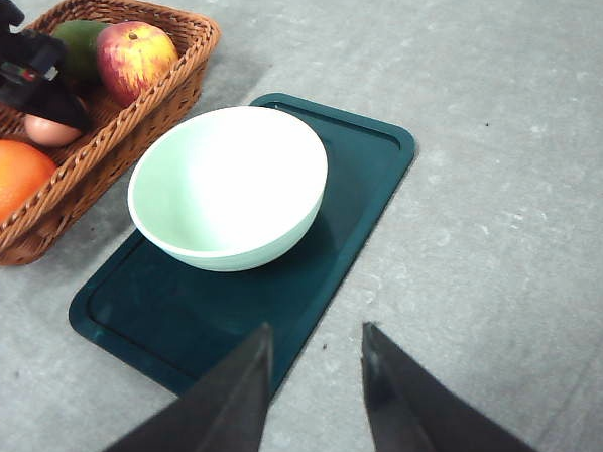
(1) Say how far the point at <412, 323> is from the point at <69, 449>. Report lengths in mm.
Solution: 224
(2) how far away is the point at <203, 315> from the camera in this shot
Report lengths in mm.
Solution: 315
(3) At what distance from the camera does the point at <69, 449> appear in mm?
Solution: 277
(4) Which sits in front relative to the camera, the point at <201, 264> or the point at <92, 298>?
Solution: point at <201, 264>
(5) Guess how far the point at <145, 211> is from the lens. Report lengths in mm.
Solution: 307
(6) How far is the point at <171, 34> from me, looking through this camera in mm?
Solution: 444
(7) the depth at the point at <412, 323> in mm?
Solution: 296
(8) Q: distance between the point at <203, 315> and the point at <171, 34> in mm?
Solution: 282
